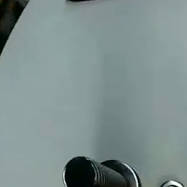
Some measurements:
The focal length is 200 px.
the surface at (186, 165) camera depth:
4.9 inches
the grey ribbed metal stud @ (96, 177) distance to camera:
3.2 inches
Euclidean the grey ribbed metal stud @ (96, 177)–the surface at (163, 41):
6.5 inches
